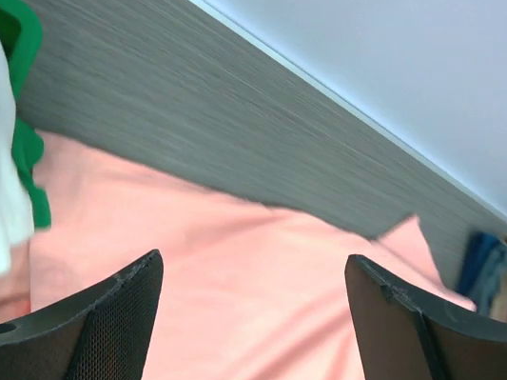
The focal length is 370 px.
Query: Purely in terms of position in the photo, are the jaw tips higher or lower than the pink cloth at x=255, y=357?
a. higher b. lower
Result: a
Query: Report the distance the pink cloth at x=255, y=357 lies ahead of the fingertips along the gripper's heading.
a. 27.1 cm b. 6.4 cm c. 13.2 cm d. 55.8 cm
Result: b
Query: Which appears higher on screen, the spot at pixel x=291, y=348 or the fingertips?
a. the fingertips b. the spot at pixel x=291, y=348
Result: a
